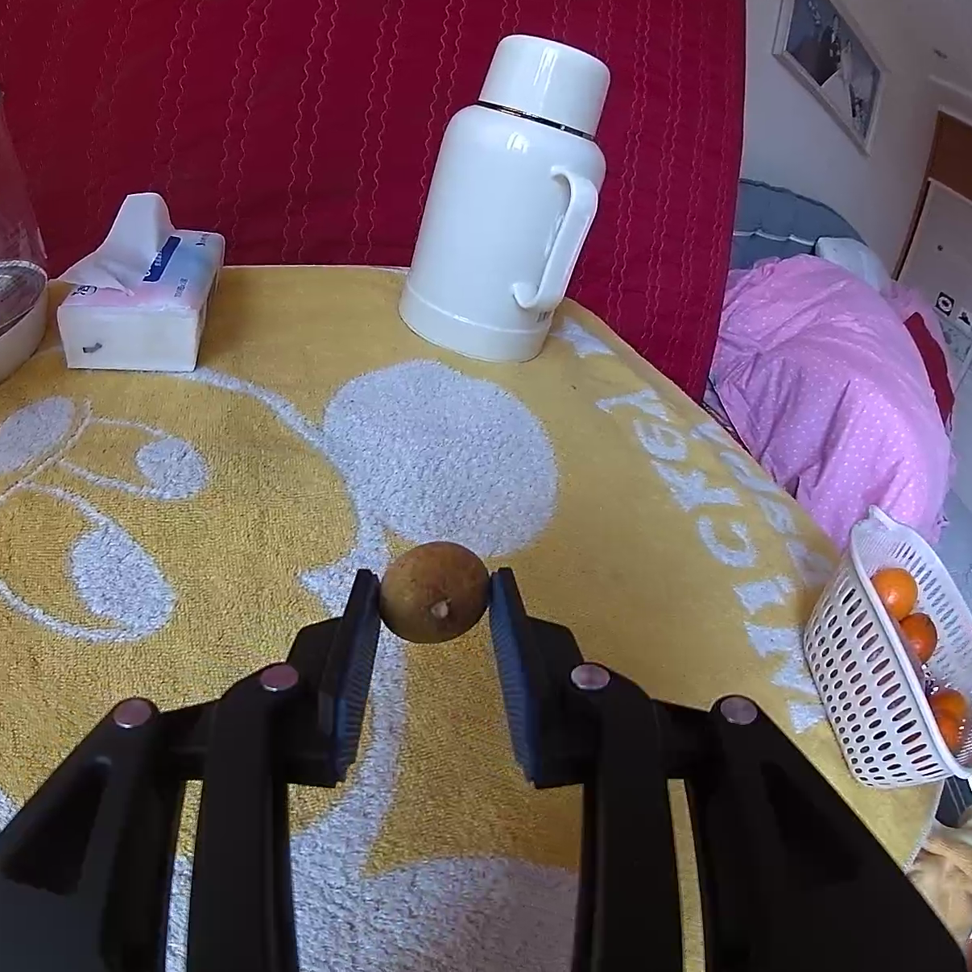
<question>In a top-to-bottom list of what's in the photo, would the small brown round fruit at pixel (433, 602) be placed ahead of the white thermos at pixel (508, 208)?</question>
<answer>no</answer>
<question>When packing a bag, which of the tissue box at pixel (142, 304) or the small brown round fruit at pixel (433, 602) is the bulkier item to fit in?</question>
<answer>the tissue box</answer>
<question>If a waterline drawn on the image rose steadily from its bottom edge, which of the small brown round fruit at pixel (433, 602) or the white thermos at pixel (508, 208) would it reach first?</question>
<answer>the small brown round fruit</answer>
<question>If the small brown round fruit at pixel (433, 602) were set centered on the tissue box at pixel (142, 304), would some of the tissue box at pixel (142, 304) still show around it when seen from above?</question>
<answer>yes</answer>
